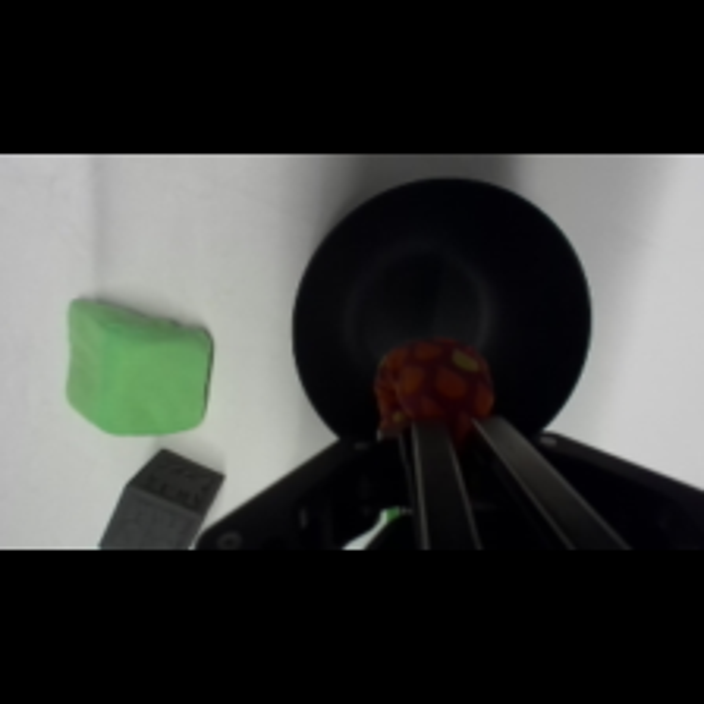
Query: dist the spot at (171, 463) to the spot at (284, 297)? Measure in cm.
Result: 15.5 centimetres
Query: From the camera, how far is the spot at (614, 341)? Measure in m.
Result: 0.290 metres
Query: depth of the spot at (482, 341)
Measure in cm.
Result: 28.5 centimetres
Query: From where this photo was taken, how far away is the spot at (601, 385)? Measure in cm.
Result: 29.8 centimetres
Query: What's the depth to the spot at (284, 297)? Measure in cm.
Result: 27.9 centimetres
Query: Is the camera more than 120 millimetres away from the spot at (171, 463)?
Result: yes
